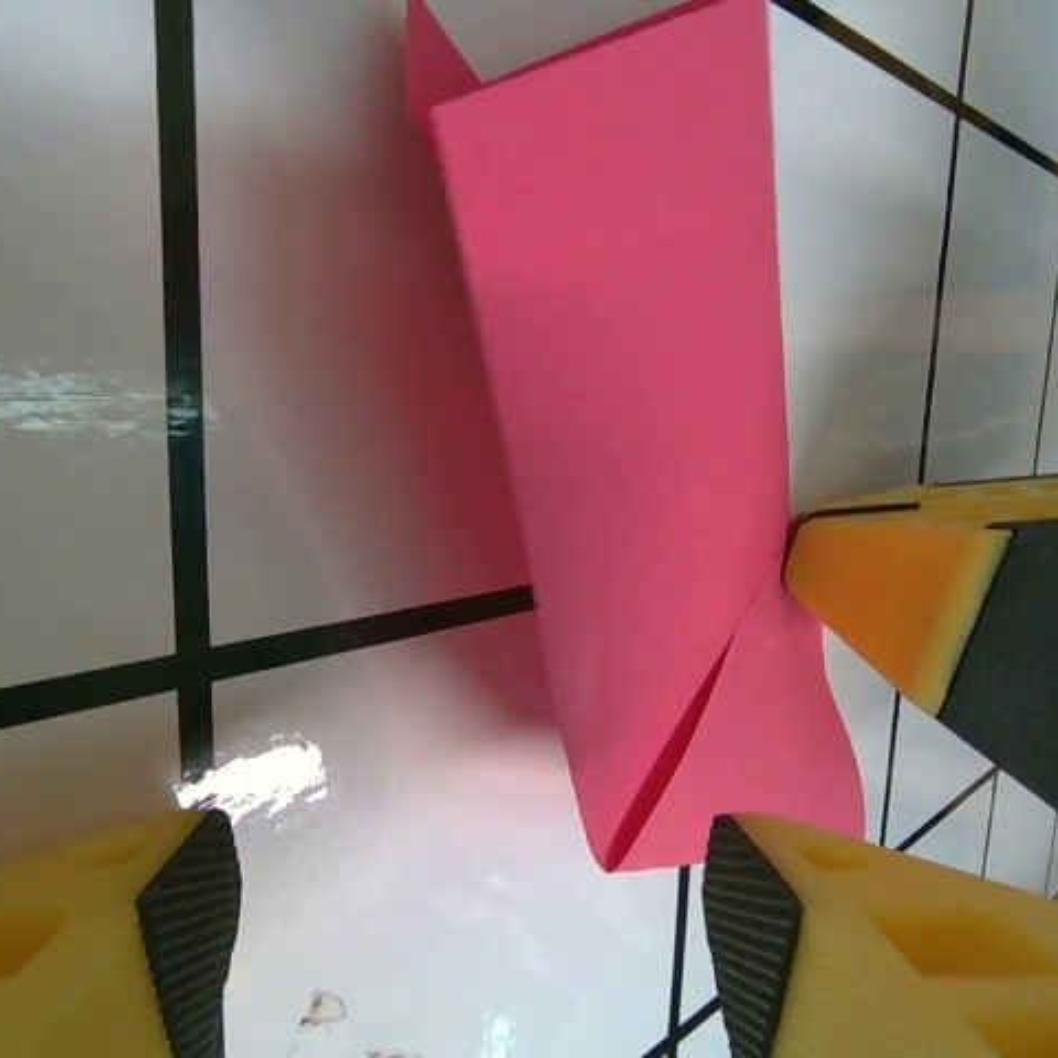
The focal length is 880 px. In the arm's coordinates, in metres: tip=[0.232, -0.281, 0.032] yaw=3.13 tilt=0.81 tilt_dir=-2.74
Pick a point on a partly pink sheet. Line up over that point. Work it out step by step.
Partly pink sheet: at (679, 728)
Where the gripper would land: (339, 781)
Gap right in the image ≈ 0.051 m
Gap up in the image ≈ -0.002 m
Image right, in the arm's axes = (cos(yaw), sin(yaw)) = (cos(3.13), sin(3.13)) = (-1.000, 0.012)
Image up, in the arm's axes = (-sin(yaw), cos(yaw)) = (-0.012, -1.000)
Move = gap right · image right + gap up · image up = 0.051 · (-1.000, 0.012) + (-0.002) · (-0.012, -1.000) = (-0.051, 0.003) m
New position = tip + move = (0.232, -0.281) + (-0.051, 0.003) = (0.181, -0.278) m
Length of the move = √((-0.051)² + 0.003²) = 0.051 m
Lined up already (within 0.02 m)? 0.051 ≥ 0.02, so no
